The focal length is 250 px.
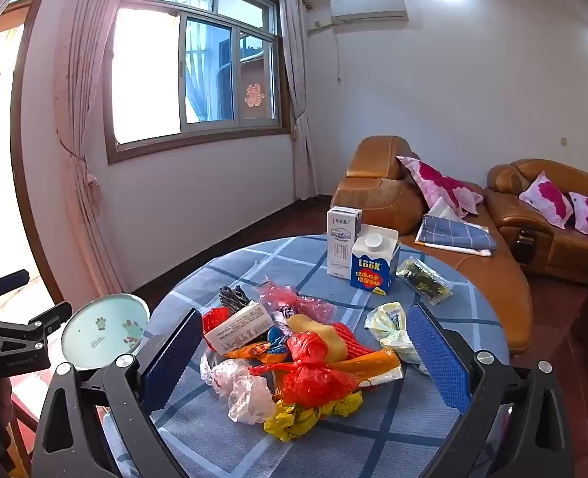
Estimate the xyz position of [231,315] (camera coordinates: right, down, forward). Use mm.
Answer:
(-87, 106, 329)

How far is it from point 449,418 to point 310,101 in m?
2.854

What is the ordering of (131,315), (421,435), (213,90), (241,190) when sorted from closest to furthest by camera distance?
(421,435) < (131,315) < (213,90) < (241,190)

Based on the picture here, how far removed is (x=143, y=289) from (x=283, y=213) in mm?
1619

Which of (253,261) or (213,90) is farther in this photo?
(213,90)

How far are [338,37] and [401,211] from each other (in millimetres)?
2234

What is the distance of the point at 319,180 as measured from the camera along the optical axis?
9.178 ft

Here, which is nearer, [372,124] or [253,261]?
[253,261]

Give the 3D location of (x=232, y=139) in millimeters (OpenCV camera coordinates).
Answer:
(-479, -771, 1805)

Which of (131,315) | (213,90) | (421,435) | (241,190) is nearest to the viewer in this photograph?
(421,435)

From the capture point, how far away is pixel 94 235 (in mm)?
908

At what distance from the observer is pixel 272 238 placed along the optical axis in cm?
220.6

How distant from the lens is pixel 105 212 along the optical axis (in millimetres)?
1061

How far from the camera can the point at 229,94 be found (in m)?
1.756

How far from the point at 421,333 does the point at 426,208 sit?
1.429 m

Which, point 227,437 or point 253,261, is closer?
point 227,437

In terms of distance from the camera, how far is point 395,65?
6.317 feet

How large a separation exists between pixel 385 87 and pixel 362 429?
269.3cm

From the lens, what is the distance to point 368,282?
16.80 inches

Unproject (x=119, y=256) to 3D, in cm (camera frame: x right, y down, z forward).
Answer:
(-99.0, 9.9, 117.5)

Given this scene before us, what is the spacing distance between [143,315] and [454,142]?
2.649 m

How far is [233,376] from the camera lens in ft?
0.774

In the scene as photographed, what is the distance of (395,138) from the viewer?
152.6 cm
